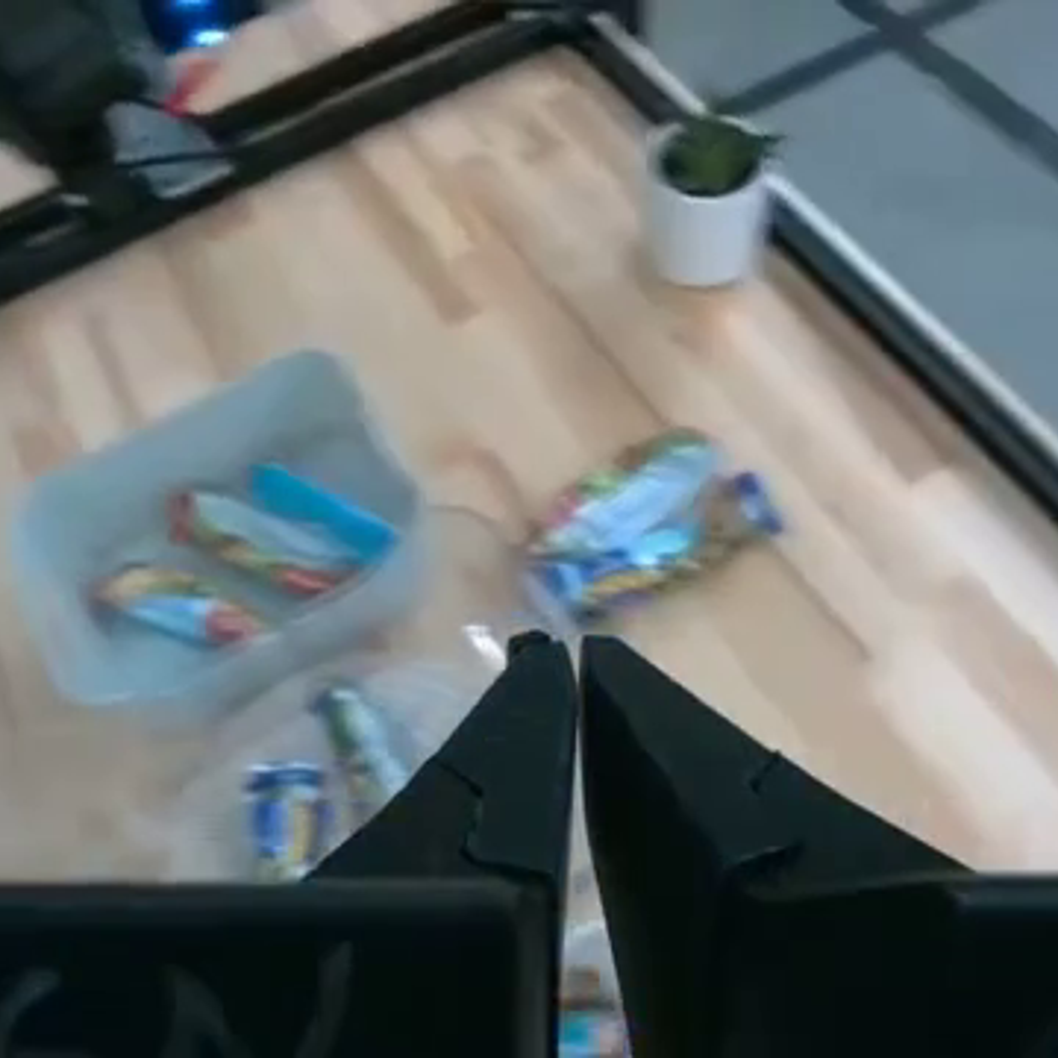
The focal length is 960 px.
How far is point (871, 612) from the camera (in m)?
0.50
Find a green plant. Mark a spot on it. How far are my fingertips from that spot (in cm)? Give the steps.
Where the fingertips would meet: pixel (592, 686), depth ≈ 10.9 cm
Green plant: pixel (718, 151), depth ≈ 55.4 cm
Forward = object depth − fingertip depth = 55.4 − 10.9 = 44.5 cm
Right of the fingertips ≈ 11.7 cm
Down from the fingertips ≈ -23.4 cm
Straight-line distance = √(forward² + right² + down²) = √(44.5² + 11.7² + (-23.4)²) = 51.6 cm
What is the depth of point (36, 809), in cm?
49.6
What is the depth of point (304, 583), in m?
0.52
